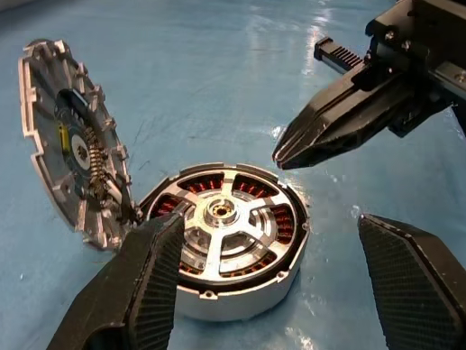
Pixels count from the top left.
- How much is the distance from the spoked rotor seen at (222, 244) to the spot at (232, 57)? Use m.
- 0.324 m
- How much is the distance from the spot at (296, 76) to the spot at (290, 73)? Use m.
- 0.010 m
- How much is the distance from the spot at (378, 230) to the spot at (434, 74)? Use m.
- 0.099 m
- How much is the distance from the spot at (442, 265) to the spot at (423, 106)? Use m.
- 0.128 m
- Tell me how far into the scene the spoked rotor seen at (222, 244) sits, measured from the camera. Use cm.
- Estimated at 17.5 cm.
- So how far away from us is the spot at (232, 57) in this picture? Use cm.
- Roughly 44.6 cm from the viewpoint.
